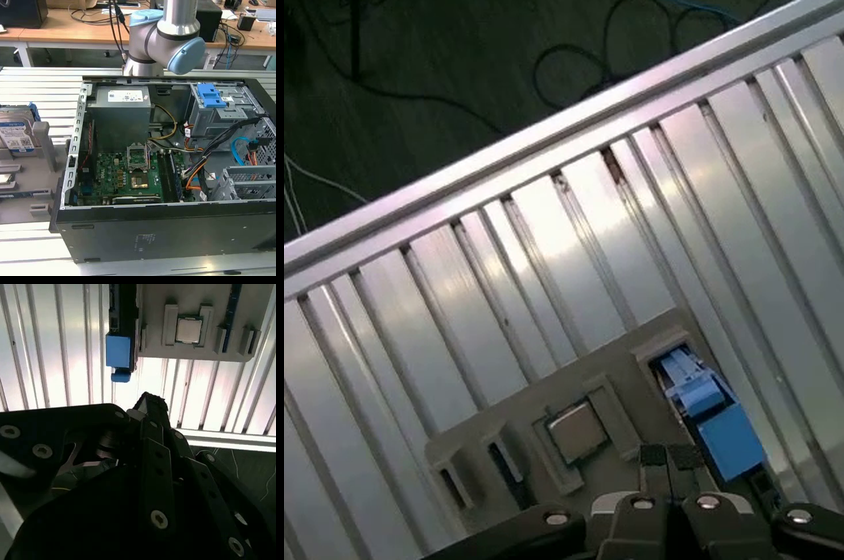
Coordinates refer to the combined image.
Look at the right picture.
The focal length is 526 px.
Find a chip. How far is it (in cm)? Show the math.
Location: (573, 431)
Opposite edges: (565, 411), (590, 455)
Span in the image = sqrt((590 - 565)**2 + (455 - 411)**2) = 51 px
Real span ~ 3.4 cm
Depth = focal length * real span / span in the image = 526 * 3.4 / 51 = 35.1 cm
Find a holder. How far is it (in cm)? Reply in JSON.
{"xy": [524, 399], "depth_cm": 36.4}
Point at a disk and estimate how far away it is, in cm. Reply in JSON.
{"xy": [715, 426], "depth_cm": 21.8}
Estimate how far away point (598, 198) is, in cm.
38.1
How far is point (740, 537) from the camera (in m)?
0.100
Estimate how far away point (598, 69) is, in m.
1.214
